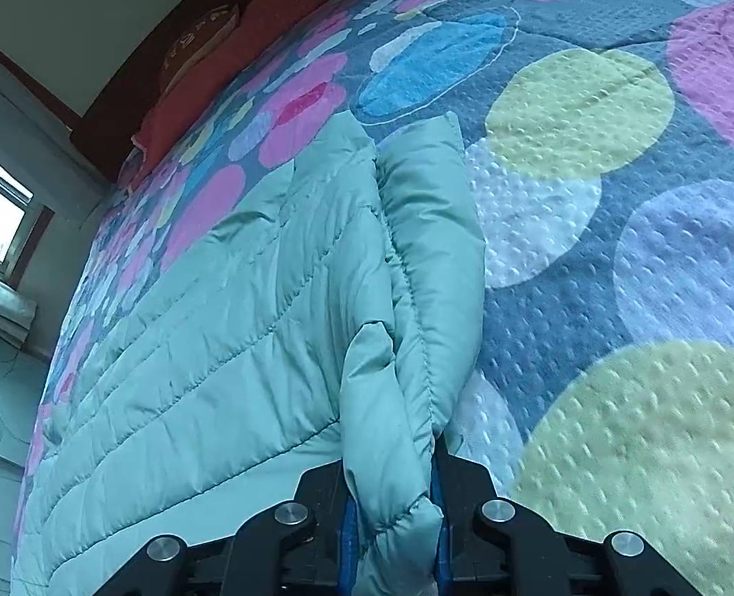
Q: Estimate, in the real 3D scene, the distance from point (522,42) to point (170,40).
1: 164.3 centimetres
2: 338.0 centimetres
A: 1
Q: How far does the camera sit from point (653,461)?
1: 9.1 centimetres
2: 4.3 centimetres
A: 1
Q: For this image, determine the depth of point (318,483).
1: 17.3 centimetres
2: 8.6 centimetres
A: 2
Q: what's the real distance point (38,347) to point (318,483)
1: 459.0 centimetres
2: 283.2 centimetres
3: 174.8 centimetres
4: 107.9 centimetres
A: 2
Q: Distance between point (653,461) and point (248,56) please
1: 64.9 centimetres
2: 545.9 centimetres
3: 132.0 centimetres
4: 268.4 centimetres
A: 3
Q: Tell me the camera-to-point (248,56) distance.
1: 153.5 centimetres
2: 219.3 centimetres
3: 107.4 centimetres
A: 3
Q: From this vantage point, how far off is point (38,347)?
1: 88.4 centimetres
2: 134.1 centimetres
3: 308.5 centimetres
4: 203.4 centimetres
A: 4
